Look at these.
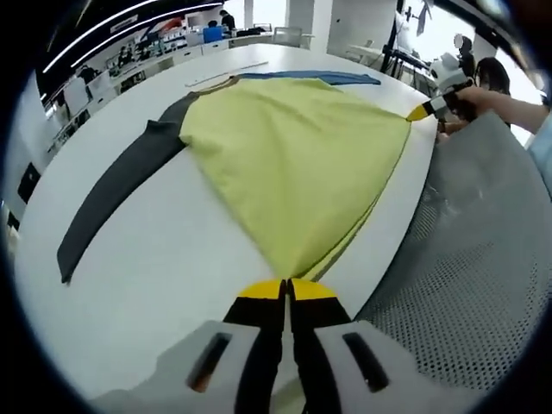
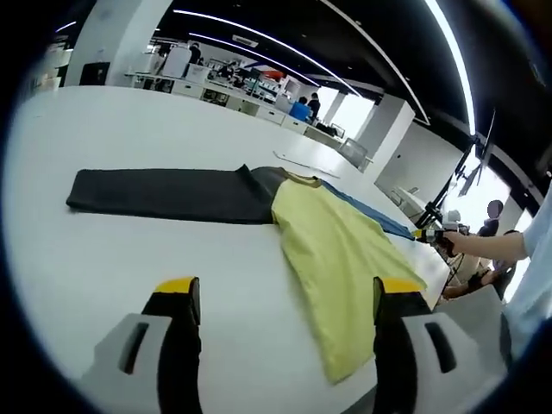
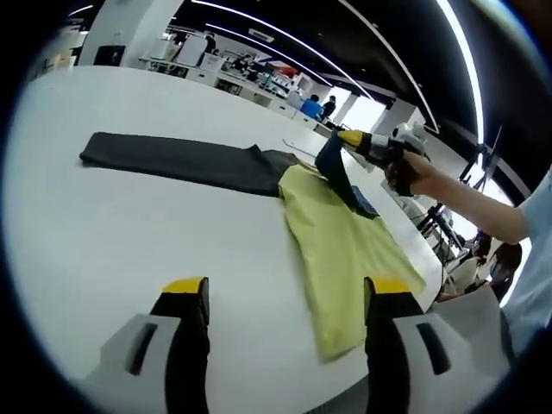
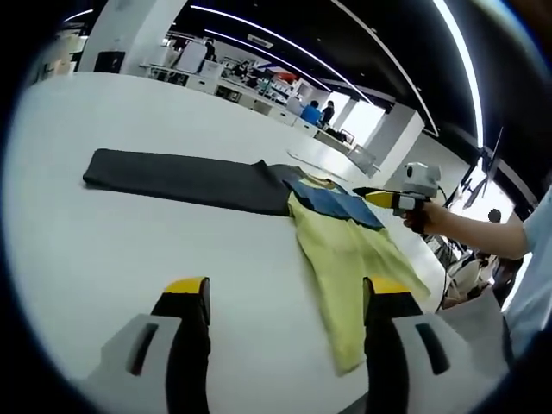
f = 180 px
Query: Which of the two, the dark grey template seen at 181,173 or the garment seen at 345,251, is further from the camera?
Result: The garment
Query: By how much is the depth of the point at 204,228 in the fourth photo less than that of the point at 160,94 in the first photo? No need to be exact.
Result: 20 cm
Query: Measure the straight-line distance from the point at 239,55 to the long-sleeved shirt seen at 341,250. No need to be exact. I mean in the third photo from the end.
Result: 685 cm
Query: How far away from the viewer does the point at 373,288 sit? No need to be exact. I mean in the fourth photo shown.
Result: 9 cm
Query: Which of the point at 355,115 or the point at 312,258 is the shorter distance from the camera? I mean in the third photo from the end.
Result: The point at 312,258
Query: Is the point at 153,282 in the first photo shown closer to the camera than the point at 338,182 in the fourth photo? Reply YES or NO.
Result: YES
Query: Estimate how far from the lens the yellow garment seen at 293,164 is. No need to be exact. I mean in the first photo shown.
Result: 19 cm
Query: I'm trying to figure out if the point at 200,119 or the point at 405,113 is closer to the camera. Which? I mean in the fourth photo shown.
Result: The point at 200,119
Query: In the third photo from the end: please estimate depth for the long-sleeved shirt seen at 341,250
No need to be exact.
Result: 29 cm
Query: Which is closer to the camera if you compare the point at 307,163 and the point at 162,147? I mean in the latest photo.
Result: The point at 162,147
